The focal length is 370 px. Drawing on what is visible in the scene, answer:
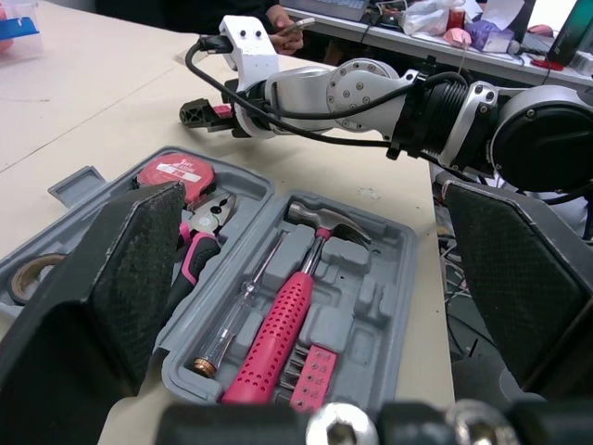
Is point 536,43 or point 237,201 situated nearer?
point 237,201

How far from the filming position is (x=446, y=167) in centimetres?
29.3

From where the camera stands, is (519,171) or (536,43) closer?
(519,171)

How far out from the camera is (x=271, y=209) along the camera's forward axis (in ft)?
1.002

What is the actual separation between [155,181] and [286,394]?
202 millimetres

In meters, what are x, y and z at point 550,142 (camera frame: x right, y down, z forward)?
(0.164, -0.050, 0.233)

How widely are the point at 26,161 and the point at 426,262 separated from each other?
15.07 inches

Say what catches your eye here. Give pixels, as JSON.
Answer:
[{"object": "thin clear-handled driver", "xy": [236, 315]}]

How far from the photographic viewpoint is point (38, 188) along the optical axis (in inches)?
12.51

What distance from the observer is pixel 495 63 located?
106.3 cm

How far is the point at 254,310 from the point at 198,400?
0.226ft

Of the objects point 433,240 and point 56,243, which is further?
point 433,240

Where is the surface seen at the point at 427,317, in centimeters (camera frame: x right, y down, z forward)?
(9.5, 7.1, 26.4)

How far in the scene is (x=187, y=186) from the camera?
0.307 meters

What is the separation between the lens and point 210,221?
11.33 inches

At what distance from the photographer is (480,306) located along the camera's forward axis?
0.082m

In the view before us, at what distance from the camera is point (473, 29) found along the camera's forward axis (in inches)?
43.73

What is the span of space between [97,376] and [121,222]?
0.027 meters
